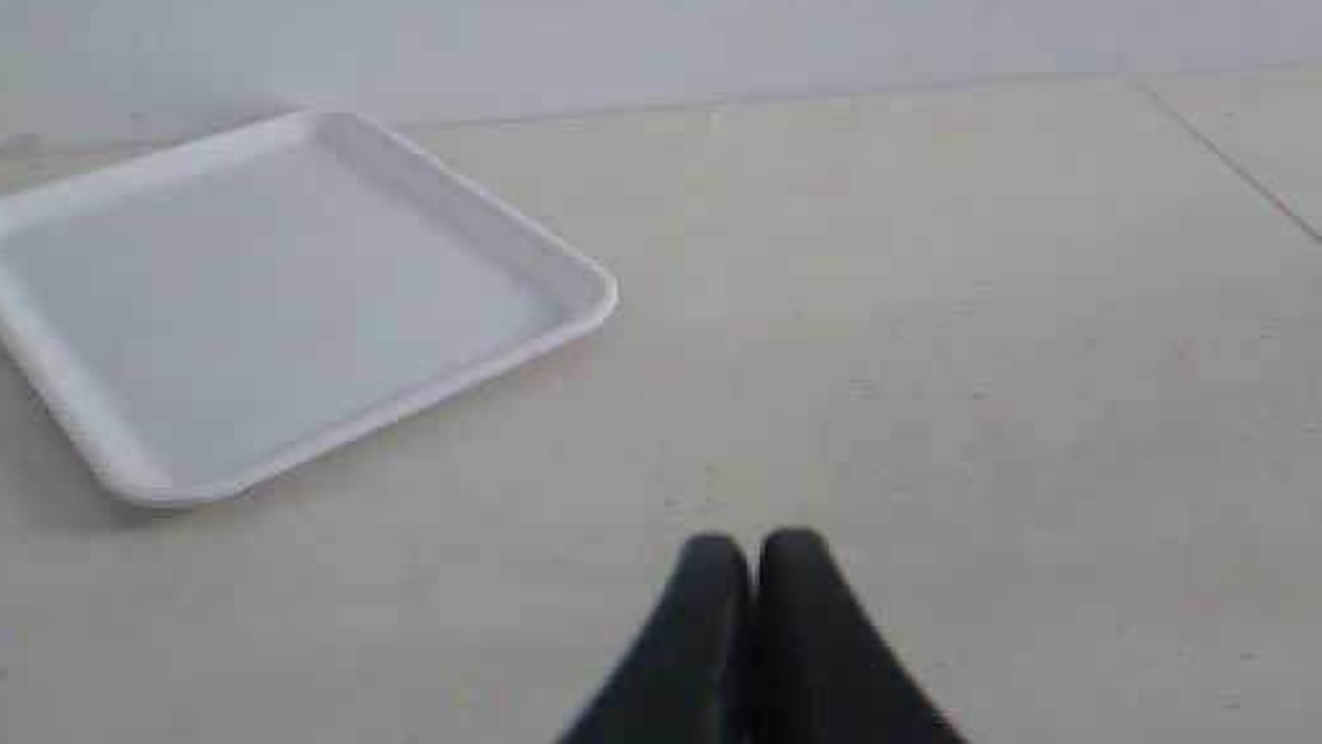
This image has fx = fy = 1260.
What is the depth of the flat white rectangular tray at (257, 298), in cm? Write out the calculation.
Physical size: about 19.7 cm
Edges: (31, 385), (473, 185)
Apparent size = sqrt((473 - 31)^2 + (385 - 185)^2) = 485 px
Distance from the camera = focal length * physical size / apparent size = 1260 * 19.7 / 485 = 51.2 cm
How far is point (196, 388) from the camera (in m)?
0.464
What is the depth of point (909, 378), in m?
0.478
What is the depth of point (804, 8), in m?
0.675
